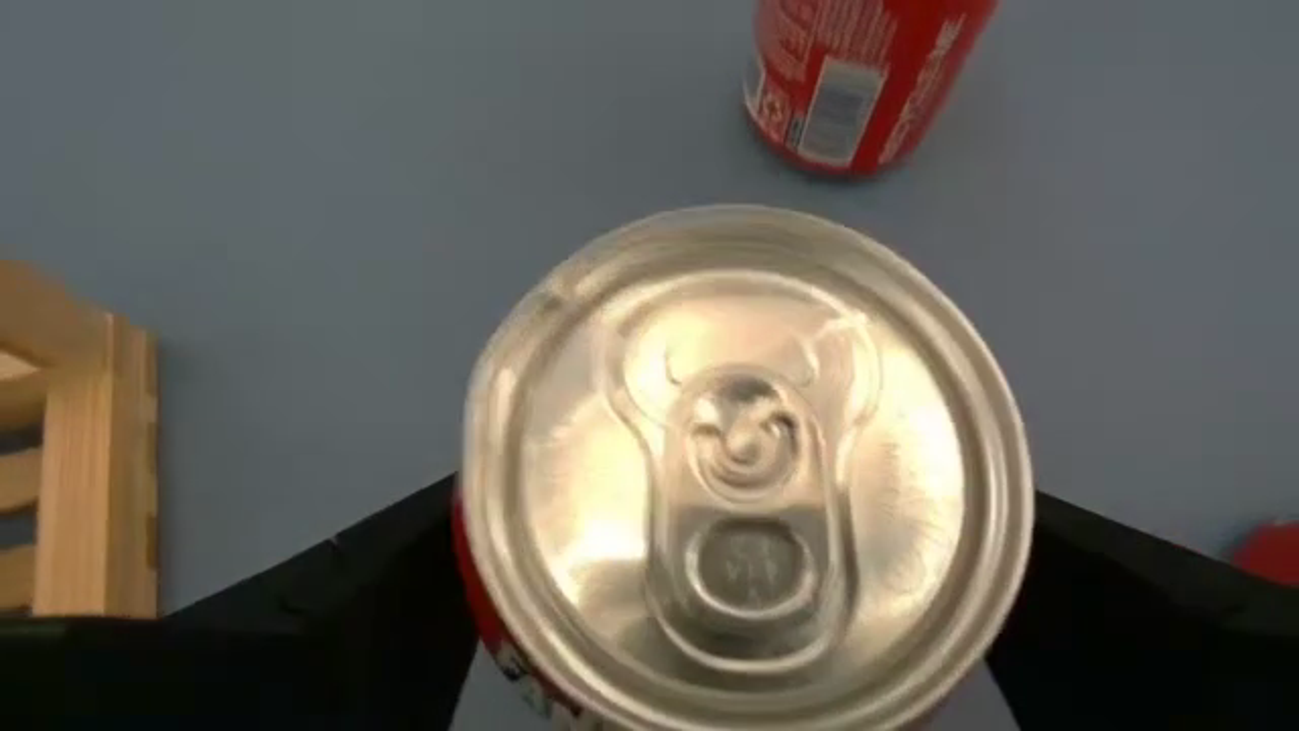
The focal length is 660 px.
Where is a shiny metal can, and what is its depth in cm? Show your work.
Position in the image: (745, 504)
Endpoints: (463, 469), (1028, 469)
Apparent span = 1028 - 463 = 565 px
Real span ≈ 6.3 cm
Depth = focal length * real span / apparent span = 660 * 6.3 / 565 = 7.4 cm
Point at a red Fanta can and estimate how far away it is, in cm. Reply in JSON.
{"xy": [859, 59], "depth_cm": 17.9}
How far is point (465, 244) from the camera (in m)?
0.235
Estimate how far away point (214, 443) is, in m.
0.205
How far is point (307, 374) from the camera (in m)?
0.214
